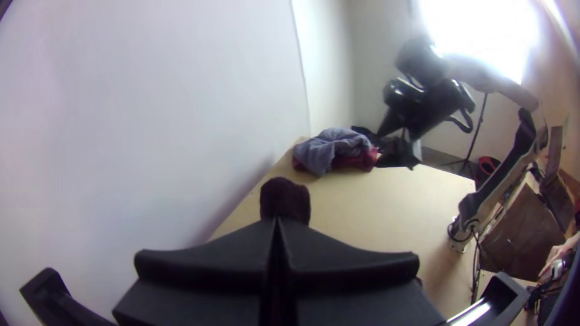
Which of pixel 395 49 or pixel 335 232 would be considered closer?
pixel 335 232

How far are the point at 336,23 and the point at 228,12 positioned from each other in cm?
97.9

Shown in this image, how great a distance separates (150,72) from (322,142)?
0.579m

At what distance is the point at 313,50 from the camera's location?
1.019m

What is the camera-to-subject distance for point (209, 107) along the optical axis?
2.008 feet

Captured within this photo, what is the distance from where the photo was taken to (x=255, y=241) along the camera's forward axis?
67mm

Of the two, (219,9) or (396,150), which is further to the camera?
(219,9)

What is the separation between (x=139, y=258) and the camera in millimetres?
38

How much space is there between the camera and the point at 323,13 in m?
1.003

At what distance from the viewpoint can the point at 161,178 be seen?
530mm

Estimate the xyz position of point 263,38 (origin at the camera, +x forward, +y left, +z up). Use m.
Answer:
(0.709, 0.046, 0.509)

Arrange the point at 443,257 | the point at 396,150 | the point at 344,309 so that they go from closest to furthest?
1. the point at 344,309
2. the point at 396,150
3. the point at 443,257

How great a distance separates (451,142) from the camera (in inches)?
49.15

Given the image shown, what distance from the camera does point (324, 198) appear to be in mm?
619

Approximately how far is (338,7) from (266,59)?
94.6 cm

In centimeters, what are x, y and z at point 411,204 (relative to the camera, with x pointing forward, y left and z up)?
(52.2, -40.9, -11.1)

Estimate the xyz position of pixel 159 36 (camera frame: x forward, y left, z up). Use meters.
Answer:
(0.401, 0.302, 0.341)

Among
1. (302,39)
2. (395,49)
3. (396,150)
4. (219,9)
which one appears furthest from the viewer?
(395,49)

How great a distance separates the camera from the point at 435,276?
1.128 ft

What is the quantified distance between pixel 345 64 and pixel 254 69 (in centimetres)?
103.4

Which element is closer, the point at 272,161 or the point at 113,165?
the point at 113,165

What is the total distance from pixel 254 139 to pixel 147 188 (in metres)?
0.465

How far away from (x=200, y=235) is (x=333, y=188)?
494 millimetres
